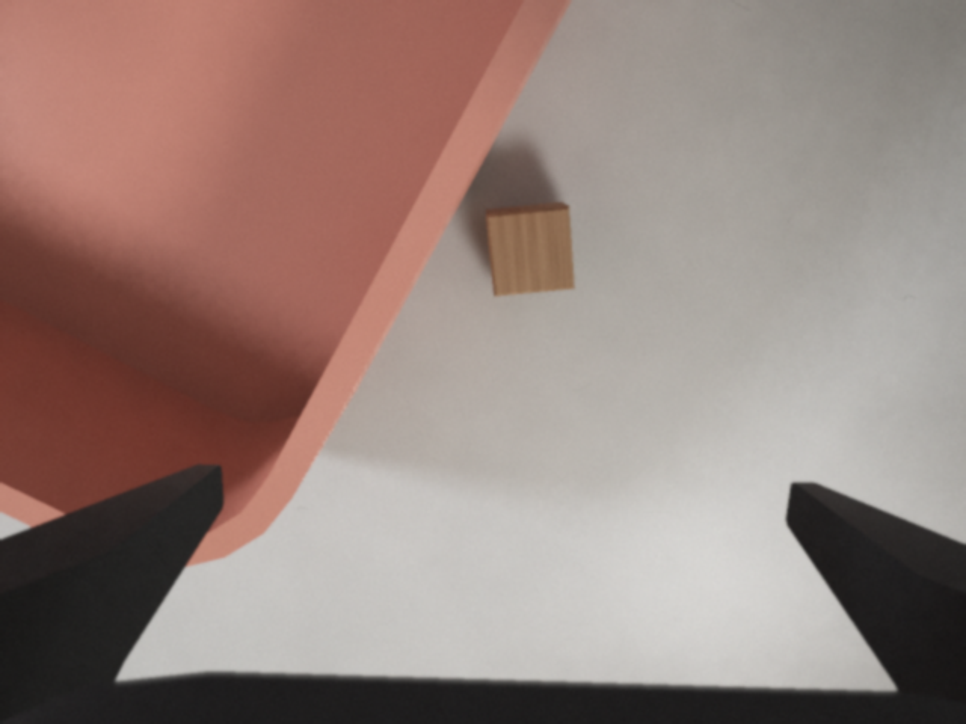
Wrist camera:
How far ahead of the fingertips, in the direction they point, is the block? roughly 94 mm
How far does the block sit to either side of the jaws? 9 mm right
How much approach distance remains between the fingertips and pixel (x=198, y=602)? roughly 121 mm
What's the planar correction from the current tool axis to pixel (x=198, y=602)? 111 mm left / 101 mm down
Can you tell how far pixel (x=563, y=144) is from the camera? roughly 223 mm
